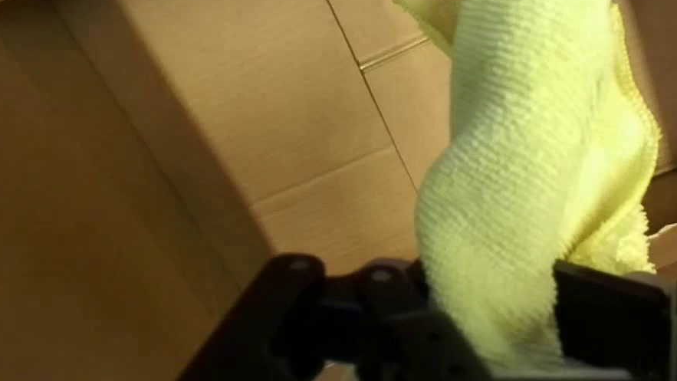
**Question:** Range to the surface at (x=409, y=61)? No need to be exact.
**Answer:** 39 centimeters

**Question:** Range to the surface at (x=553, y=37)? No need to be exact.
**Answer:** 13 centimeters

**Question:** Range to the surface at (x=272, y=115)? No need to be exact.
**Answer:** 41 centimeters

